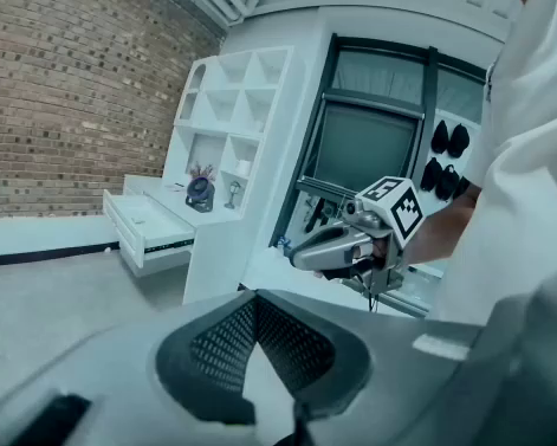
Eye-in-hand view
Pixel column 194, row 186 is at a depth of 3 feet.
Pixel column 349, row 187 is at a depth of 5 feet.
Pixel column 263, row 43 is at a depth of 4 feet.
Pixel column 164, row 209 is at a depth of 3 feet.
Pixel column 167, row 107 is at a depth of 4 feet.
